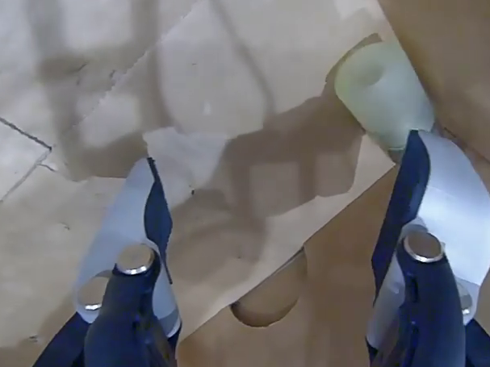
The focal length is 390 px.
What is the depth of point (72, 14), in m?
0.10
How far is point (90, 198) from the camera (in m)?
0.14
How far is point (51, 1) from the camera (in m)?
0.10
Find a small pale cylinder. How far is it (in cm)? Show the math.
Pixel: (376, 87)
Edges: (356, 119), (416, 74)
Apparent span = √((416 - 356)² + (119 - 74)²) = 75 px
True span ≈ 2.5 cm
Depth = focal length · true span / apparent span = 390 · 2.5 / 75 = 13.0 cm
